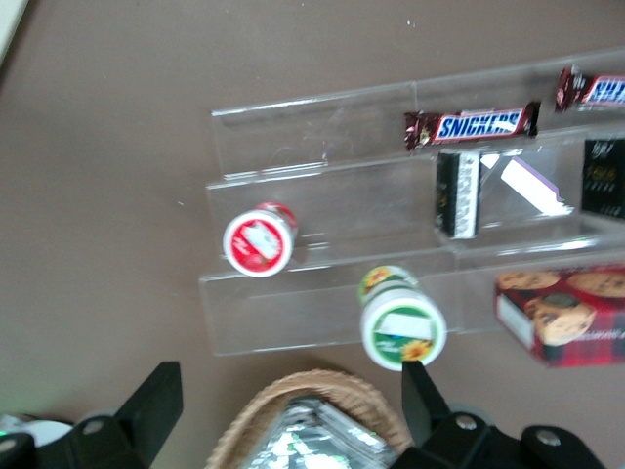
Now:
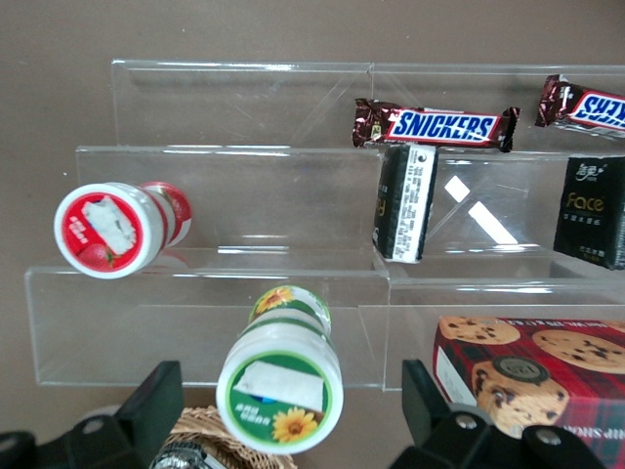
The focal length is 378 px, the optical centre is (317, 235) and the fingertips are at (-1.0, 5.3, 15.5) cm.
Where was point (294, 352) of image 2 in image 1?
[409, 305]
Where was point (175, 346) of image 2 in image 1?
[308, 318]
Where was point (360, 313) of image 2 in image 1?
[436, 279]
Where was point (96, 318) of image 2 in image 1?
[250, 306]
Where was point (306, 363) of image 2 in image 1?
[418, 311]
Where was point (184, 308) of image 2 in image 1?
[310, 292]
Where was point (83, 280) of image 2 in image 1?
[239, 281]
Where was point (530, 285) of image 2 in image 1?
[564, 243]
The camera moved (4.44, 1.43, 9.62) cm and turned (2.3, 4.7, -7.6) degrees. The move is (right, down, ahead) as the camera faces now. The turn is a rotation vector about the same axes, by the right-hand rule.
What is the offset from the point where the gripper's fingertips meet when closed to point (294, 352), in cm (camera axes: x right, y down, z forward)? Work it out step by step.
Same point in image 1: (409, 305)
Lens distortion: small
Corrected for the turn = (409, 305) rotated by (-2.3, -4.7, 7.6) degrees = (367, 329)
Shift in x = 367 - 294 = 73 px
Pixels from centre = 367 - 317 = 50 px
Depth = (focal length * move right - pixels from centre * move ahead) / shift = (378 * 4.44 - 50 * 9.62) / 73 = (1678.32 - 481) / 73 = 1197.32 / 73 = 16.4 cm
Right of the camera = (x - centre x) * depth / focal length = (294 - 317) * 16.4 / 378 = -1.0 cm
Down from the camera = (y - centre y) * depth / focal length = (352 - 235) * 16.4 / 378 = 5.1 cm
Offset = (right, down, depth) - fingertips = (-1.0, 5.1, 16.4) - (-1.0, 5.3, 15.5) = (0.0, -0.2, 0.9) cm
Would closing now pinch that exact spot? maybe
